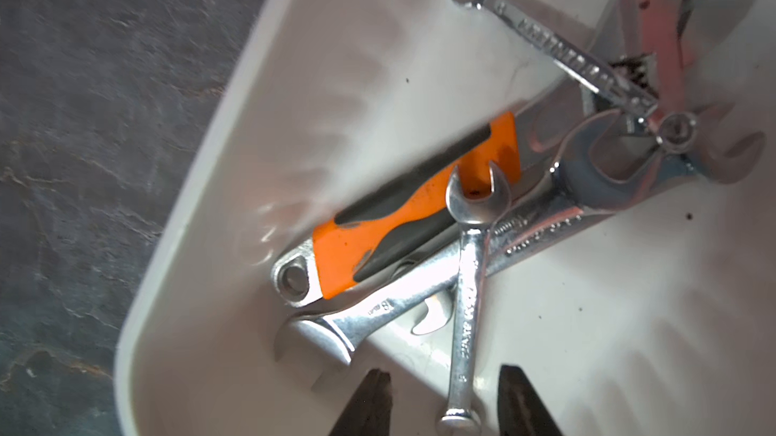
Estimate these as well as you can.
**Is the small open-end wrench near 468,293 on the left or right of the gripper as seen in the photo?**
Right!

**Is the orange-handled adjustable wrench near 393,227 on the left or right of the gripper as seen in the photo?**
Left!

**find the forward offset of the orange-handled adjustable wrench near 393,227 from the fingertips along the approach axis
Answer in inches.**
About 2.3 in along the axis.

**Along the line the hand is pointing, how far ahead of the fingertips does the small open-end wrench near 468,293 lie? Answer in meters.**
Something like 0.050 m.

